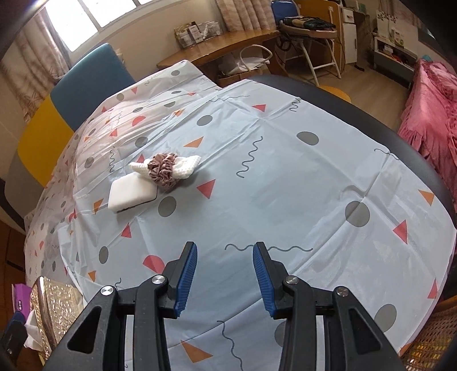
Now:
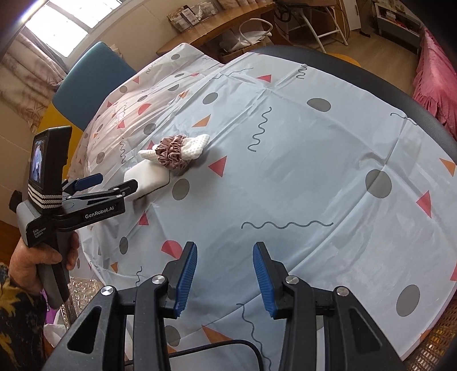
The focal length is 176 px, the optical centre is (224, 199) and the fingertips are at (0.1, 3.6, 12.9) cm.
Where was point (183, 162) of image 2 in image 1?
[172, 180]
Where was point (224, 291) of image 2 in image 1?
[206, 307]
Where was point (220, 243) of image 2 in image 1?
[203, 261]
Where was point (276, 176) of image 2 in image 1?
[261, 202]
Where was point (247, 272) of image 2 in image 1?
[229, 290]
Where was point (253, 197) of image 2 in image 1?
[238, 220]
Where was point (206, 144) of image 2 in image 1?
[196, 165]
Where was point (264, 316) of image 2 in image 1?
[244, 333]
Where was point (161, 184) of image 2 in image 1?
[148, 199]
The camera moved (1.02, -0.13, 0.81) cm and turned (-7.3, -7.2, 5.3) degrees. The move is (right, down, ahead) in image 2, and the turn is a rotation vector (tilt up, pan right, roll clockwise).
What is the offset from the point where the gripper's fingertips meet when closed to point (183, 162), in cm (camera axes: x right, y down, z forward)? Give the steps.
In image 1: (172, 180)
Lens distortion: small
With the camera's turn undone = (172, 180) rotated by (7.3, 7.2, -5.3) degrees = (192, 162)
Disparity in x = 192 - 183 = 9 px, too small to triangulate
Depth ~ 21.8 cm
Right of the camera ~ -5.3 cm
Down from the camera ~ -4.7 cm
Offset = (right, down, depth) - fingertips = (-5.3, -4.7, 21.8) - (0.1, 3.6, 12.9) = (-5.4, -8.3, 8.9) cm
Between the fingers? no
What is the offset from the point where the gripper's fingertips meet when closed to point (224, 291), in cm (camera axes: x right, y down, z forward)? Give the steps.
In image 1: (206, 307)
Lens distortion: too large to triangulate
Depth ~ 16.1 cm
Right of the camera ~ 0.0 cm
Down from the camera ~ 9.4 cm
Offset = (right, down, depth) - fingertips = (0.0, 9.4, 16.1) - (0.1, 3.6, 12.9) = (-0.1, 5.8, 3.2) cm
Between the fingers? no
